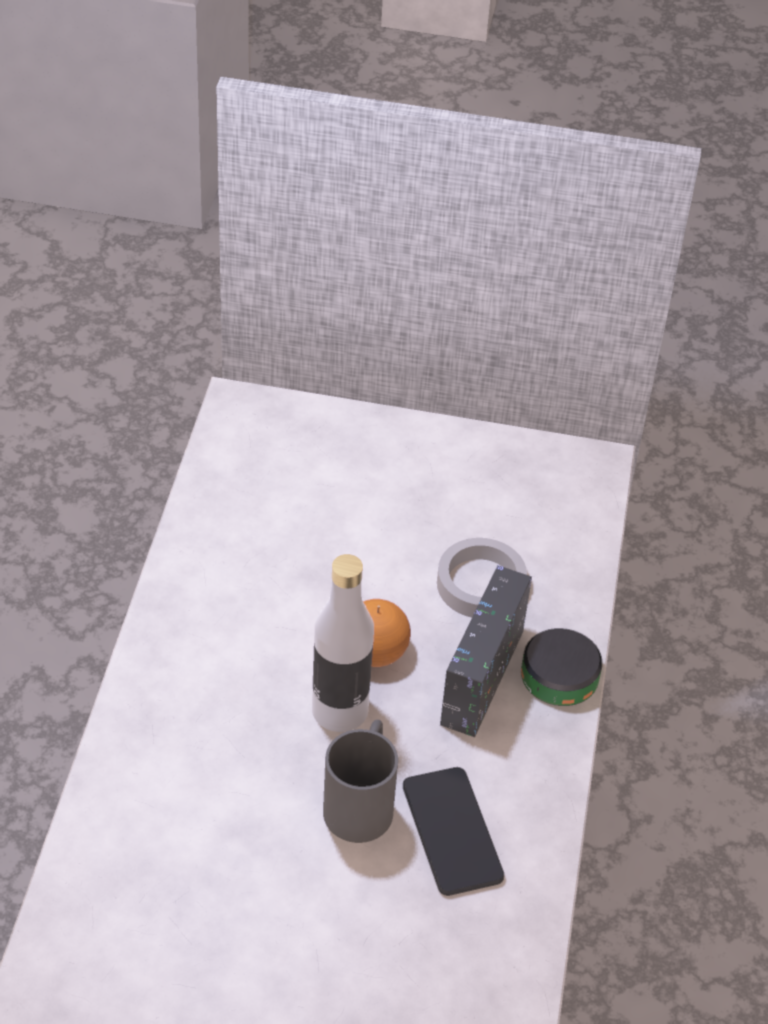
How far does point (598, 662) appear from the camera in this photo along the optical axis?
2.024m

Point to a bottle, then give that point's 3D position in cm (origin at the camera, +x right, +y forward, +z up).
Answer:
(343,651), at (-4.0, 189.0, -13.9)

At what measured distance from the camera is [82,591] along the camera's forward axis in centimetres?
316.1

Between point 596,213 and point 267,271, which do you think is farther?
point 267,271

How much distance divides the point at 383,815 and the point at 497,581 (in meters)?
0.290

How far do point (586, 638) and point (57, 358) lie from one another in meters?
1.758

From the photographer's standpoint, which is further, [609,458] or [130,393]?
[130,393]

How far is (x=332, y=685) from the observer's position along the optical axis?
6.342 ft

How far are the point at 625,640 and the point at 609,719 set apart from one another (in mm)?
168

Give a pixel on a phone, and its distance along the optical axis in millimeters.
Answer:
[453, 831], 1903 millimeters

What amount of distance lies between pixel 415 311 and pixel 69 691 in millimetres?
1025

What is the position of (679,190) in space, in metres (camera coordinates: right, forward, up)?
(0.331, 2.127, 0.360)

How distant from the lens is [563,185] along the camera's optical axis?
2.151 metres

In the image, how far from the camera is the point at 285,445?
2.269 metres

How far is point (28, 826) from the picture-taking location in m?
2.848

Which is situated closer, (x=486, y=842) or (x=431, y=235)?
(x=486, y=842)

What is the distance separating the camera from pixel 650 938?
2.770 metres

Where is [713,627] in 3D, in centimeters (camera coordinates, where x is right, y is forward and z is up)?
(55.0, 317.5, -19.3)

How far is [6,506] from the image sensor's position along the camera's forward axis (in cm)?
328.2
